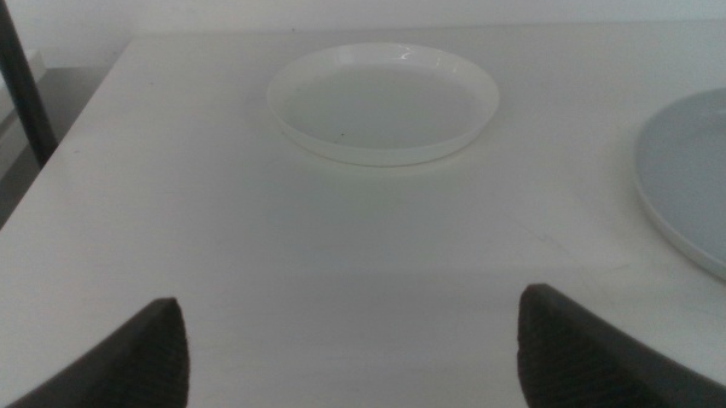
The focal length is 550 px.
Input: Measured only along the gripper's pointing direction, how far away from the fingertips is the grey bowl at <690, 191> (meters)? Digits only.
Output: 0.229
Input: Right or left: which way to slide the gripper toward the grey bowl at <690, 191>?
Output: right
